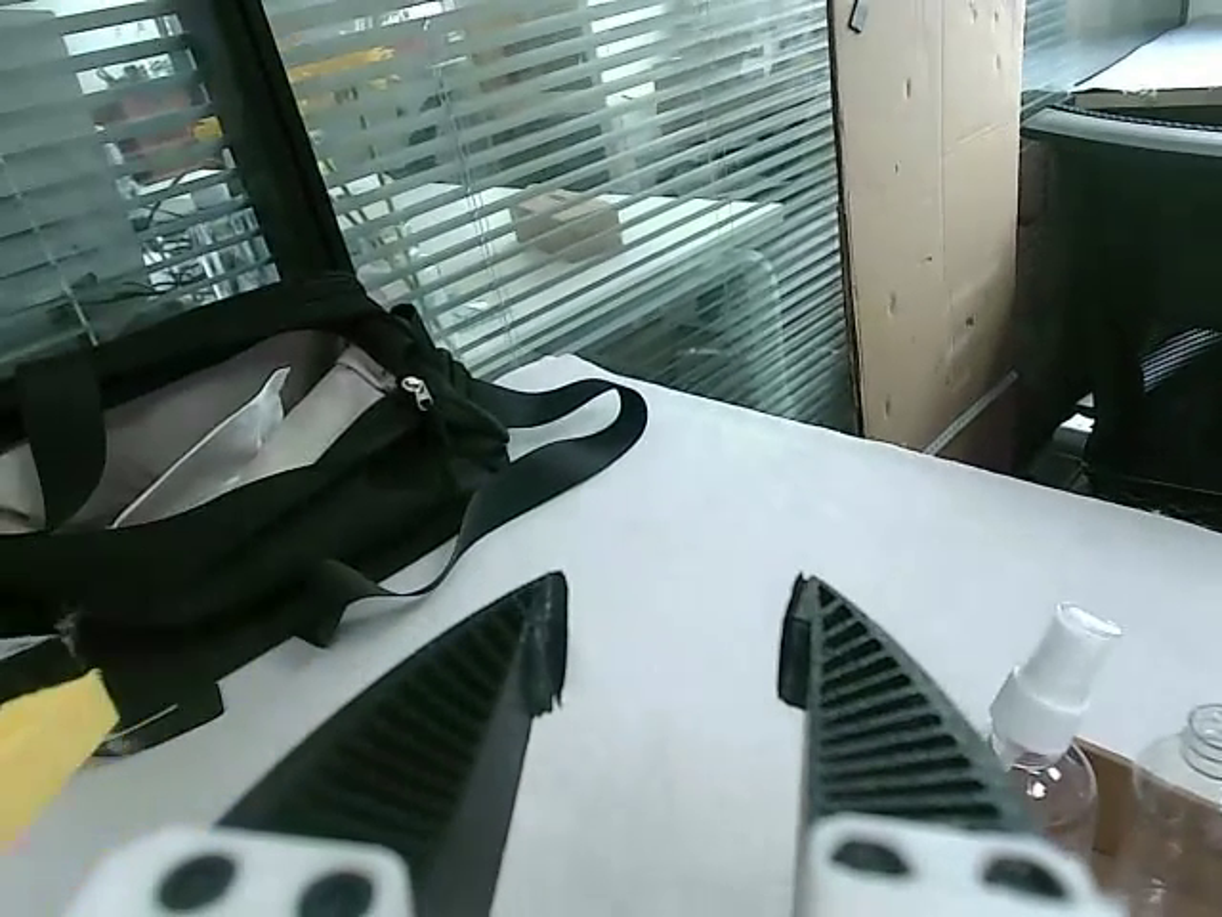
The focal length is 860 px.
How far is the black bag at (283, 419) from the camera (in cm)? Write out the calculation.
Real size: about 20.1 cm
Edge pixels: (235, 299), (355, 599)
Size in the image = sqrt((355 - 235)^2 + (599 - 299)^2) = 323 px
Distance = focal length * real size / size in the image = 860 * 20.1 / 323 = 53.5 cm
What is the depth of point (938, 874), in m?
0.07
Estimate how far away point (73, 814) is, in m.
0.46
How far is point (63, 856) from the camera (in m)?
0.44
